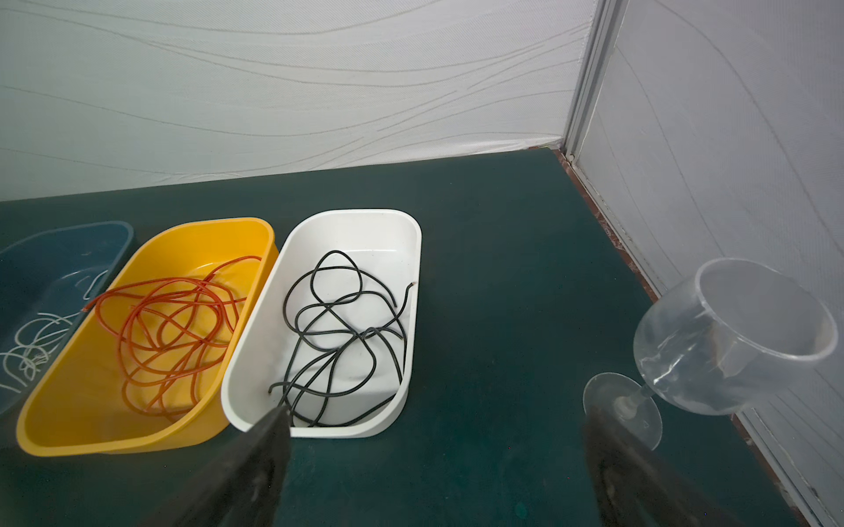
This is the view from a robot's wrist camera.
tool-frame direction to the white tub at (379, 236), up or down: down
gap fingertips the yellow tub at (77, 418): 38.2 cm
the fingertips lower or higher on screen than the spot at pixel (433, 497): higher
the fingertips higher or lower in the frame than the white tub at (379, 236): lower
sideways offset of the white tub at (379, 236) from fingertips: left: 7.3 cm
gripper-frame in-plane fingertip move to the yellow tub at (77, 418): left: 32.7 cm, down: 15.9 cm
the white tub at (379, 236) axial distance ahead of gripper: 32.6 cm
